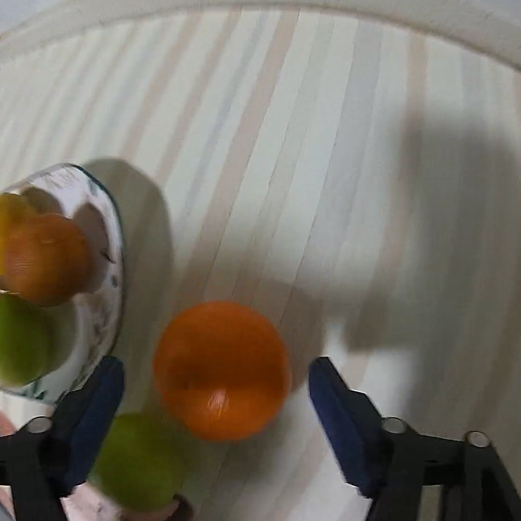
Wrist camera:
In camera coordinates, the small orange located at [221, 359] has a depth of 117 millimeters.
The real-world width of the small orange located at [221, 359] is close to 59 millimeters.
